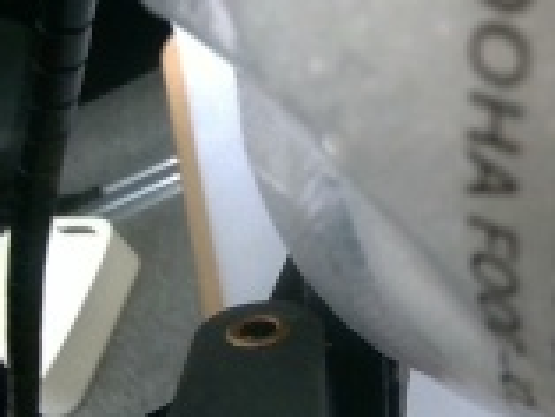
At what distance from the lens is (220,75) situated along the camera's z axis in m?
0.328

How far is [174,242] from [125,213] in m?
0.120

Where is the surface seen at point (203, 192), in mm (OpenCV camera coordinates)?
(-25, -6, 293)

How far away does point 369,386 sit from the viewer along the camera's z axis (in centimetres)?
9.4

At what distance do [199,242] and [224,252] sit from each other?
0.044 feet

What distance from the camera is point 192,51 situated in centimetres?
34.6

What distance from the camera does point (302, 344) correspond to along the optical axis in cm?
8.6

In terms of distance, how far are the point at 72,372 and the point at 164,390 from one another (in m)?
0.123

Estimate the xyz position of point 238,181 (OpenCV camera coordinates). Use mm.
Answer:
(-13, -10, 288)

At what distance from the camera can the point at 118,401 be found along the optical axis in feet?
3.654

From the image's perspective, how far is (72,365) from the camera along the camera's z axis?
1114mm

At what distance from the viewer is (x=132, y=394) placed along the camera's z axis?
3.651 feet

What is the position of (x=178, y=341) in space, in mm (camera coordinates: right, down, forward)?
(-129, 183, 1133)

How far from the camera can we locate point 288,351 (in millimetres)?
85

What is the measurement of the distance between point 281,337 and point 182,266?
112.9 centimetres

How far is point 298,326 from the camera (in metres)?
0.090
